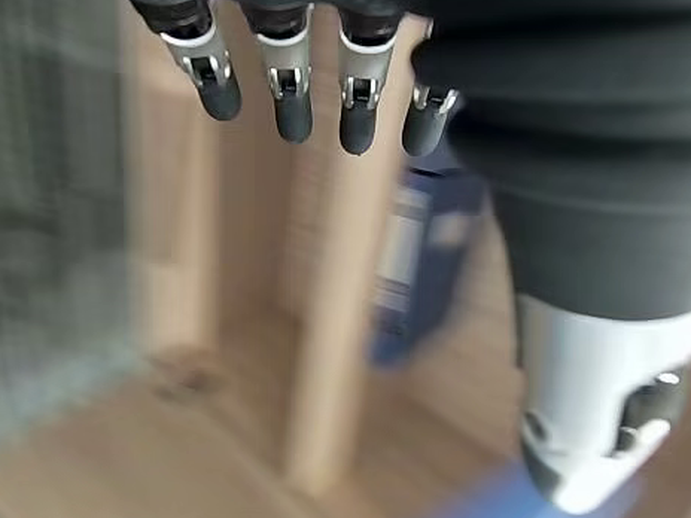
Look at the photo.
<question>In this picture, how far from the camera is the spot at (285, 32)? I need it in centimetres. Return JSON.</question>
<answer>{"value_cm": 14.4}</answer>
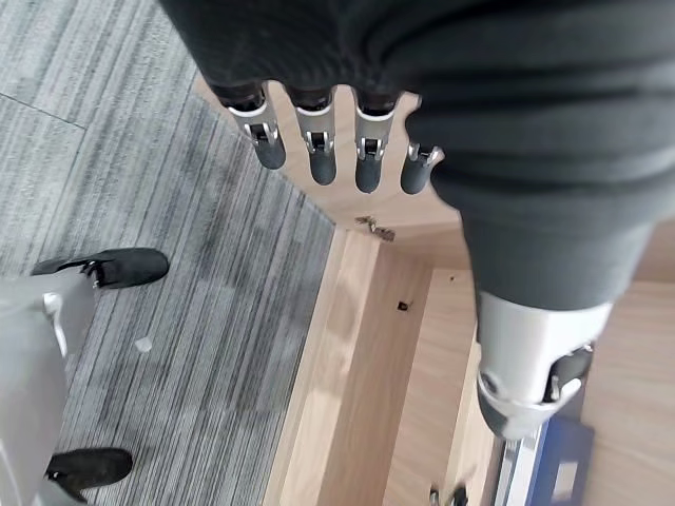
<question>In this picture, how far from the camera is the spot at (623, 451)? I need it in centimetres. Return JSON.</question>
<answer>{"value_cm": 54.2}</answer>
